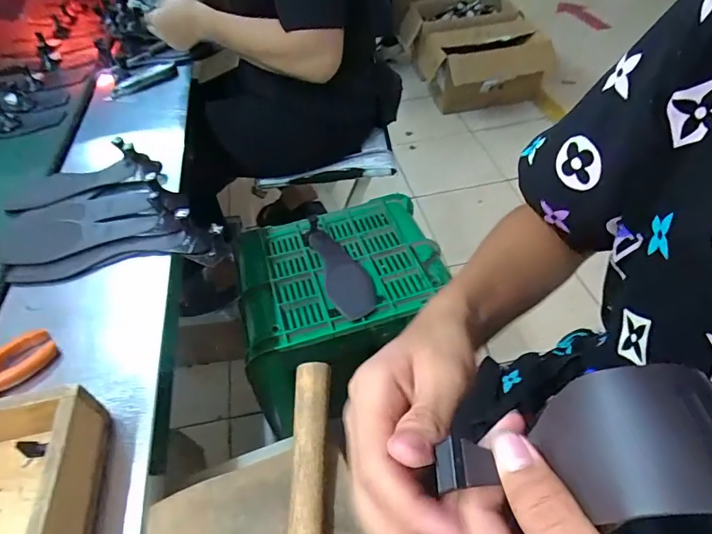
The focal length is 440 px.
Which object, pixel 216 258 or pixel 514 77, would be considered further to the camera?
pixel 514 77

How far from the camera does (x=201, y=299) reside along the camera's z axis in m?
1.117

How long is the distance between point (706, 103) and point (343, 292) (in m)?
0.574

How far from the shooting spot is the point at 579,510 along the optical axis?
0.152 meters

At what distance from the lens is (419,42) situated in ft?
7.405

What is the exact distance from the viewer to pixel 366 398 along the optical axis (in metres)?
0.215

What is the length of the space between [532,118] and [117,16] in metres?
1.785

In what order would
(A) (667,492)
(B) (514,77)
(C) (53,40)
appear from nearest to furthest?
(A) (667,492), (C) (53,40), (B) (514,77)

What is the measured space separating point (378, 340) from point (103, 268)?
0.420 meters

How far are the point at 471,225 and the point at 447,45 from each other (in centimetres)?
104.3

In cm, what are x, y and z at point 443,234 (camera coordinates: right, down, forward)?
(32.7, -12.3, 167.4)

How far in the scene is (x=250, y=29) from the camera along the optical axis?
0.734 metres

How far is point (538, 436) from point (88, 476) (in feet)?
1.113

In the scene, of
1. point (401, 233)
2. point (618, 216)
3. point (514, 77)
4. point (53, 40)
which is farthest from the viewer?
point (514, 77)

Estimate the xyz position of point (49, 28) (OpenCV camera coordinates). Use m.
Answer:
(-0.826, -0.642, 1.140)

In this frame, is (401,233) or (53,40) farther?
(53,40)

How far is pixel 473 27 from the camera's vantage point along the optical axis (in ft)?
7.440

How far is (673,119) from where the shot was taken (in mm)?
239

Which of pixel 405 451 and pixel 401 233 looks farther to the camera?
pixel 401 233

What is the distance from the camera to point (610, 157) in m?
0.302

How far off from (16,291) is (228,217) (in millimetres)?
872

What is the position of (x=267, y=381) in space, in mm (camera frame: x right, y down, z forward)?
(-154, 199, 748)

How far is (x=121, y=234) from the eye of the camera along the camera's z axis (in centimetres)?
55.2
